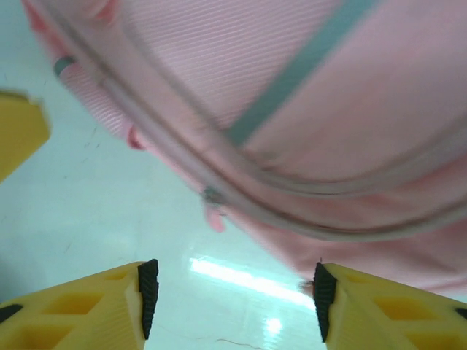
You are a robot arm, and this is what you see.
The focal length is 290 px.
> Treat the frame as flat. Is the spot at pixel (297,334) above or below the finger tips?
Below
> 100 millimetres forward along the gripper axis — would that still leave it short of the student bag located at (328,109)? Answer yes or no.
no
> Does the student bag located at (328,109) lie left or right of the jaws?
Right!
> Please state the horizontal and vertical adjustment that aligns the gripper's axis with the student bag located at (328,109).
Right 40 millimetres; up 42 millimetres
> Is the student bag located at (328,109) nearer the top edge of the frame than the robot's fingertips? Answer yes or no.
Yes
